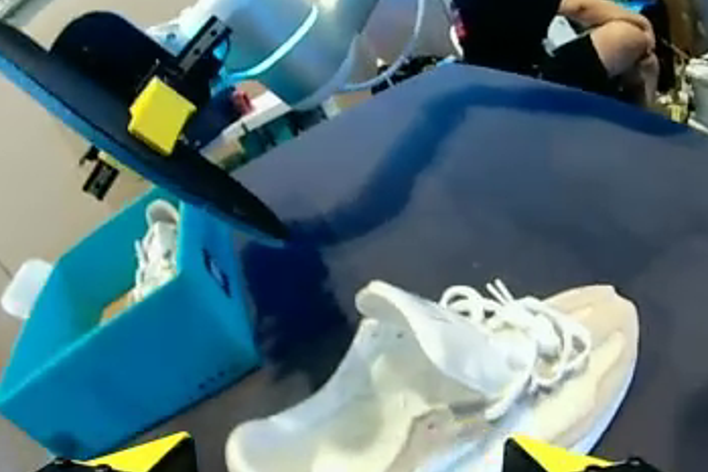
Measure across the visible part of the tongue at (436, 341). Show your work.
Real size ~ 9.5 cm
Endpoints: (358, 308), (521, 377)
Apparent size = sqrt((521 - 358)**2 + (377 - 308)**2) = 177 px
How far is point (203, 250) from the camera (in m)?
0.481
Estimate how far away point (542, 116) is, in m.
0.596
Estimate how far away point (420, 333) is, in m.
0.171
